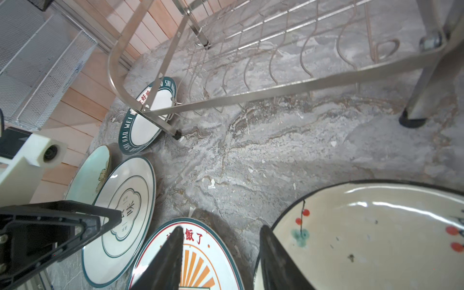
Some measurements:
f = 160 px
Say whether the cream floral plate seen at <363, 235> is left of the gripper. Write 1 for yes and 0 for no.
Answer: 0
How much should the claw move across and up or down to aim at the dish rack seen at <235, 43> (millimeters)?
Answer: right by 26 and up by 110
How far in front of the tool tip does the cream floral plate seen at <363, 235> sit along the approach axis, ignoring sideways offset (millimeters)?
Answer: 28
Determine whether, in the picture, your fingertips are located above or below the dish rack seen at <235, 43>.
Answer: below
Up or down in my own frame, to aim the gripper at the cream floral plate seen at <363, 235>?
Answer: down
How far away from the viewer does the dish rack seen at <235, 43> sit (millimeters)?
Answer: 349
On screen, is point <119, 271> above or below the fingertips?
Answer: below
